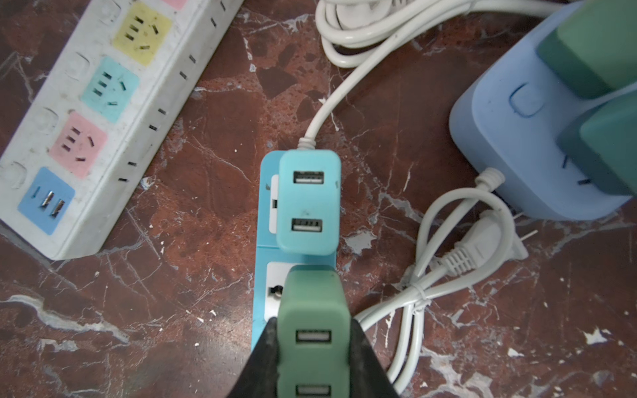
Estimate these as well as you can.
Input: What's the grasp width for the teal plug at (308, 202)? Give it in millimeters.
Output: 25
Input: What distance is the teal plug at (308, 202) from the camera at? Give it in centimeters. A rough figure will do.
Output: 9
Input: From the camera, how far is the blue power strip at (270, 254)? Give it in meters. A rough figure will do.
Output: 0.13
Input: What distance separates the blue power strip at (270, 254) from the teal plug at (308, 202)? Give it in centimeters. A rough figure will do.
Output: 5
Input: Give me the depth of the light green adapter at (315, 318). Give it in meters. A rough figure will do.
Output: 0.08
